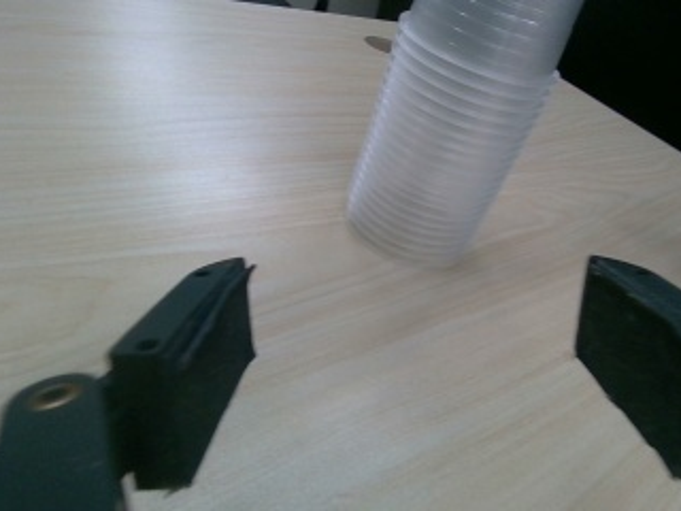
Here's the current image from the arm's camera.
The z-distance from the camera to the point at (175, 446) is 6.9 centimetres.
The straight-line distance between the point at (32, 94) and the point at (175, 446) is 26.4 centimetres.
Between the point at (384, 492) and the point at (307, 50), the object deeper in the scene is the point at (307, 50).
